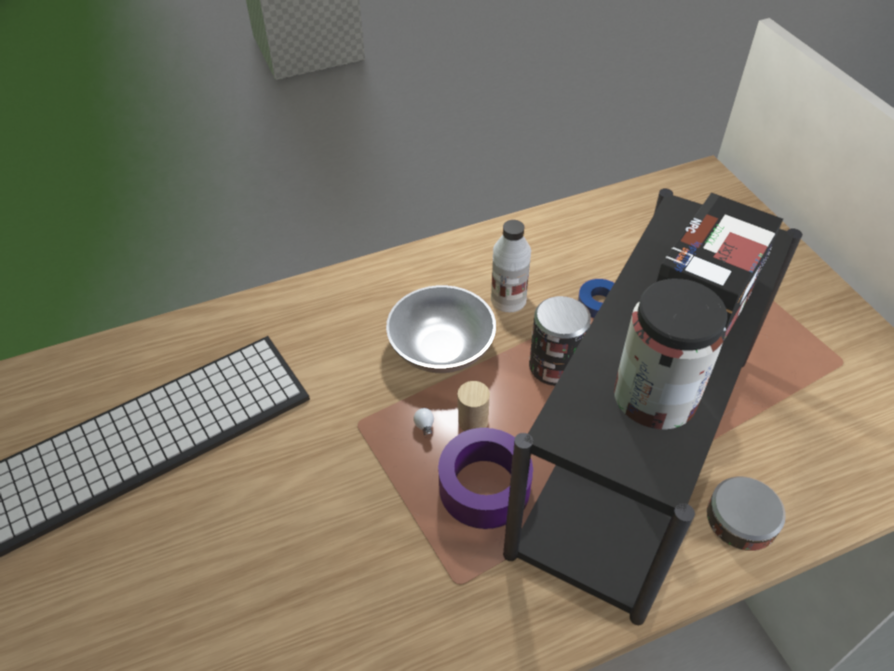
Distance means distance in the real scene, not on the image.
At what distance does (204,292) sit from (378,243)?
23.14 inches

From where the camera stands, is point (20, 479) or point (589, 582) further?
point (20, 479)

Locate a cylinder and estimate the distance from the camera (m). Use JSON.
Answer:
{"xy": [473, 405], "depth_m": 1.007}

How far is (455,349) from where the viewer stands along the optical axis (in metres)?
1.142

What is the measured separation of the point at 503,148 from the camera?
3019mm

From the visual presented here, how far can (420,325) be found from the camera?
1.165 metres

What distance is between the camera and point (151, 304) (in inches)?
98.80

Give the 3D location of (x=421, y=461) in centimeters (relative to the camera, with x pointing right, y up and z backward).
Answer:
(-3.3, -16.3, -102.5)

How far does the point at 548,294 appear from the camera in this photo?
1.217 metres

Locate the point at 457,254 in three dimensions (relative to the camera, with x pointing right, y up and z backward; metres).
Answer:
(0.017, 0.129, -1.276)

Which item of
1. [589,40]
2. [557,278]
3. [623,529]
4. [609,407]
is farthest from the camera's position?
[589,40]

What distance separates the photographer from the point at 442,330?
3.822ft

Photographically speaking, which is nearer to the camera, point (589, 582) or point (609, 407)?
point (609, 407)

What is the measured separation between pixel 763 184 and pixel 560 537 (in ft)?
2.564

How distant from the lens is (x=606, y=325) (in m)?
0.848

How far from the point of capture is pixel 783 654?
5.839 ft

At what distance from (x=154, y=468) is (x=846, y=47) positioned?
354.6cm

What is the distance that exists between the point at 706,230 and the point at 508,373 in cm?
39.0

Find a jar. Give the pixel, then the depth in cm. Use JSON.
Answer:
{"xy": [670, 352], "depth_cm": 67.6}
